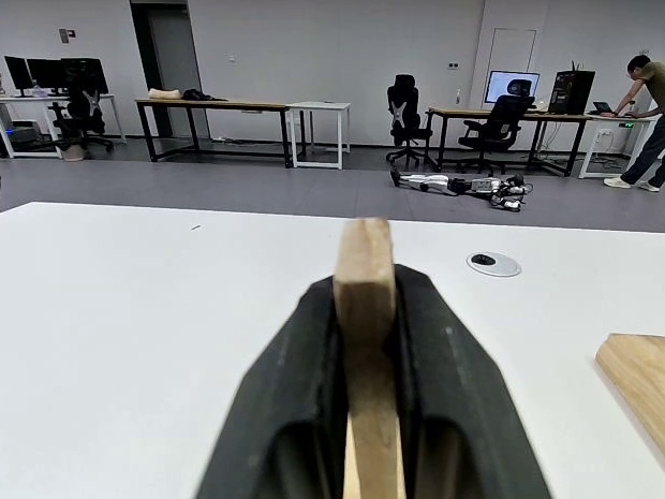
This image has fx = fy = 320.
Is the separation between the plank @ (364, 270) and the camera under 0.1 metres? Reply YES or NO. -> YES
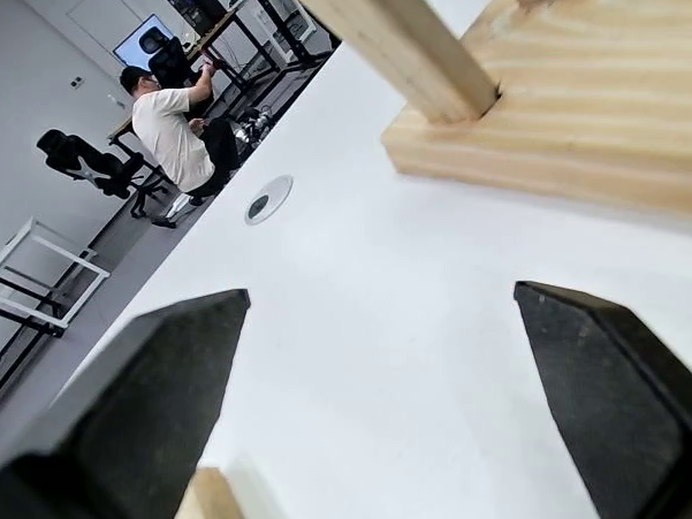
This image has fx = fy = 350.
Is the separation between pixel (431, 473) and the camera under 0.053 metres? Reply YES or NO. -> NO
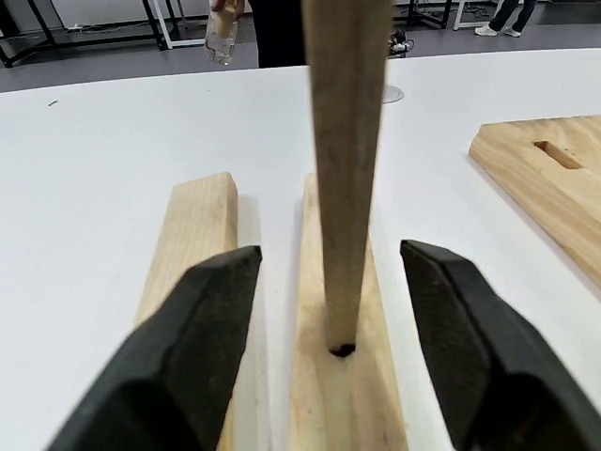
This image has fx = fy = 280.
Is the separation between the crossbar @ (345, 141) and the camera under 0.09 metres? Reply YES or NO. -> YES
